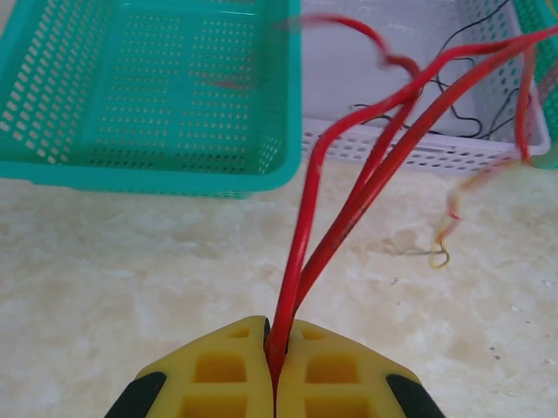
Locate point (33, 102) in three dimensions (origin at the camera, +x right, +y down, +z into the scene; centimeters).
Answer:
(-22.3, -10.2, 31.5)

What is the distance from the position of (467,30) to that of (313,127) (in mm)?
337

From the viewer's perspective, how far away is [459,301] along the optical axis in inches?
13.59

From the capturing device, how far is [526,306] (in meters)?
0.35

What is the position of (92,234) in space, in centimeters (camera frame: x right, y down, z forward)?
(-18.2, 2.3, 34.3)

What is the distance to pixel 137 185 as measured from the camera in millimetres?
256

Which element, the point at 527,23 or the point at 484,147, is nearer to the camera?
the point at 484,147

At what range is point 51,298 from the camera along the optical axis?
317 millimetres

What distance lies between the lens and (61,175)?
0.25m

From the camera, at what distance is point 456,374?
12.53 inches

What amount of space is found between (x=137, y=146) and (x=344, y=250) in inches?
9.94

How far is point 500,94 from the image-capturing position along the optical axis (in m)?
0.39

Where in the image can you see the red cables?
(349, 192)

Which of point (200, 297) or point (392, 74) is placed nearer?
point (200, 297)

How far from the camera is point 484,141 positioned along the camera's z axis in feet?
1.05

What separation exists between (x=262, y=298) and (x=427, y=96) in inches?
12.99

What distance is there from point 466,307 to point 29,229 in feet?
1.47

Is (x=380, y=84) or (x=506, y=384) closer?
(x=506, y=384)
